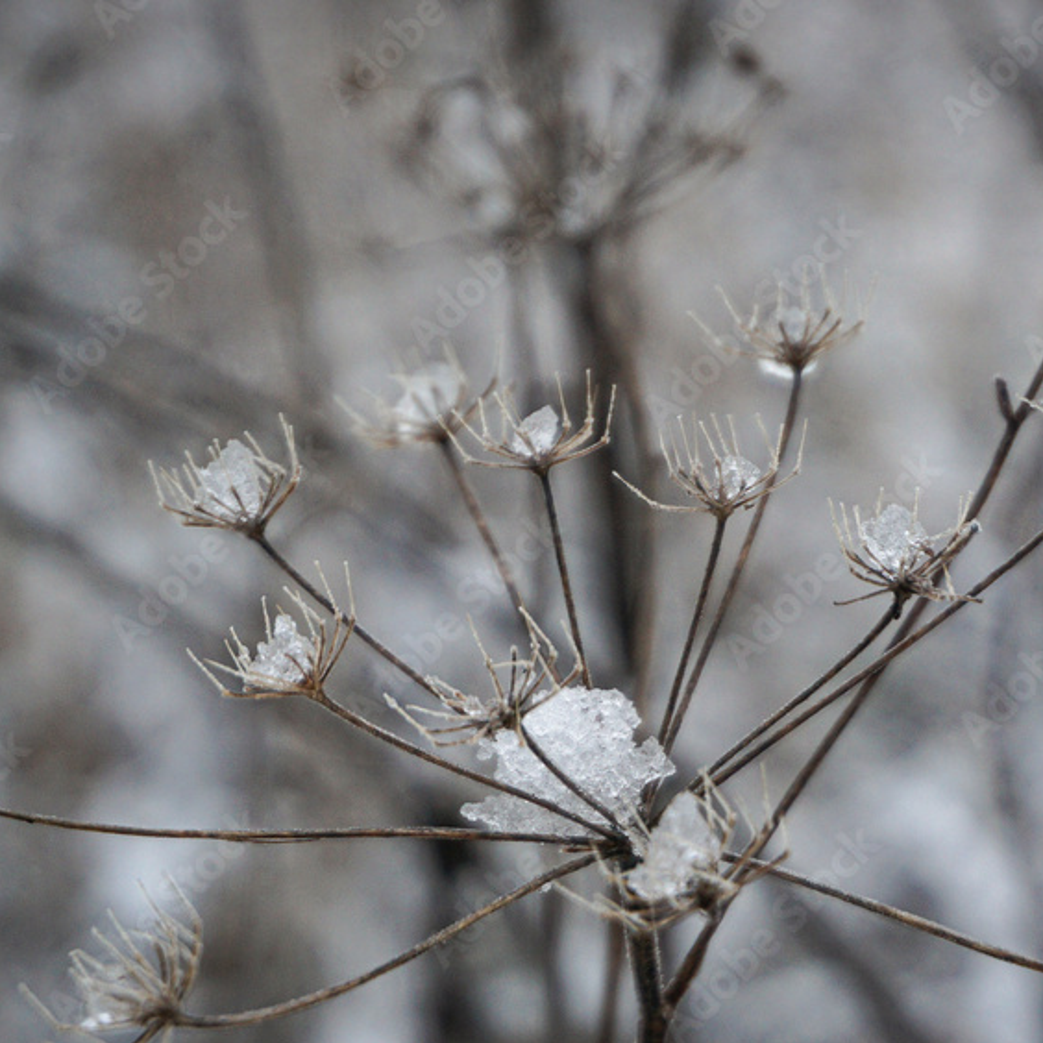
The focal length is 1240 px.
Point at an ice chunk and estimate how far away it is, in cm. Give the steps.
Pixel: (579, 757)
Edges: (465, 807), (650, 738)
Size in pixels = √((650 − 465)² + (807 − 738)²) = 197 px
Real size ≈ 1.4 cm
Distance = focal length × real size ÷ size in pixels = 1240 × 1.4 ÷ 197 = 8.8 cm
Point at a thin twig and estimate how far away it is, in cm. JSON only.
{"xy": [254, 836], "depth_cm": 8.3}
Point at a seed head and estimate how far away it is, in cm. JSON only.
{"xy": [132, 986], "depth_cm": 8.3}
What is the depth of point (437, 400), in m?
0.09
